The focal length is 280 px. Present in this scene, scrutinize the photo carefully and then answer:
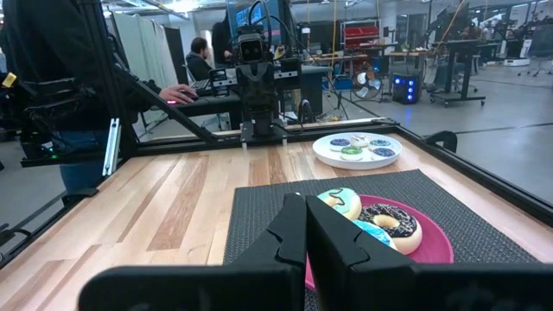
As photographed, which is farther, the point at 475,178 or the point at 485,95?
the point at 485,95

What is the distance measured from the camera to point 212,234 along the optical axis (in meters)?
0.402

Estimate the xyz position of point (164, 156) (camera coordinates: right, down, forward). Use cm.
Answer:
(-29.3, -0.2, 72.8)

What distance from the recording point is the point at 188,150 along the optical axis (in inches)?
29.60

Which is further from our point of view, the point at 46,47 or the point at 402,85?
the point at 402,85

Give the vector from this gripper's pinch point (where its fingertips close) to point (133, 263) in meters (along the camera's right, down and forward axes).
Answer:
(-0.194, 0.117, 0.247)

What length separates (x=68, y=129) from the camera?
744mm

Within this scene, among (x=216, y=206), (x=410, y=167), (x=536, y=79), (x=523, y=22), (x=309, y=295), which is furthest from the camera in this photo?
(x=536, y=79)

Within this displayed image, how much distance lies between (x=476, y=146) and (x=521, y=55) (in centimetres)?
210.1

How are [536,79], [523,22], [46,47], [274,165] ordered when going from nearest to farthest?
1. [274,165]
2. [46,47]
3. [523,22]
4. [536,79]

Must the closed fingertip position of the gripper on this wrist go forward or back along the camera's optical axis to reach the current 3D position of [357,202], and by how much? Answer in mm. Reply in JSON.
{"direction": "forward", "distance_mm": 243}

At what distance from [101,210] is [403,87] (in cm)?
397.2

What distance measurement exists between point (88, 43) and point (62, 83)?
0.120 metres

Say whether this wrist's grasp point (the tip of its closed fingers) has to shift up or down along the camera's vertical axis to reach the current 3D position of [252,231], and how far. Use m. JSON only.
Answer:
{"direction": "down", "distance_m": 0.086}

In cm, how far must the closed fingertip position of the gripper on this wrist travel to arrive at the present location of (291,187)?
41.0

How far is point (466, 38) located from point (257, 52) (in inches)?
162.51

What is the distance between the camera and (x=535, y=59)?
3.602 m

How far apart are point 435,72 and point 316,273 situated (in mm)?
4435

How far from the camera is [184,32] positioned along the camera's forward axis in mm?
3384

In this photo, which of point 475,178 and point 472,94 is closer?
point 475,178

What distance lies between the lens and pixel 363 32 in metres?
3.548

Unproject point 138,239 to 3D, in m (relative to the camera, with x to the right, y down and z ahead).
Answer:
(-0.200, 0.118, 0.402)

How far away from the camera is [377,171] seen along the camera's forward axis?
553 mm

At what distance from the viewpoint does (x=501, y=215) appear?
38.8 centimetres

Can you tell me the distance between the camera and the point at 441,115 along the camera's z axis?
3370 millimetres

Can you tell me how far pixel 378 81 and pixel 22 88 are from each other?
12.329 feet

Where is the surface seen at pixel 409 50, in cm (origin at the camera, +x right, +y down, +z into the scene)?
(172.5, -140.0, 366.1)
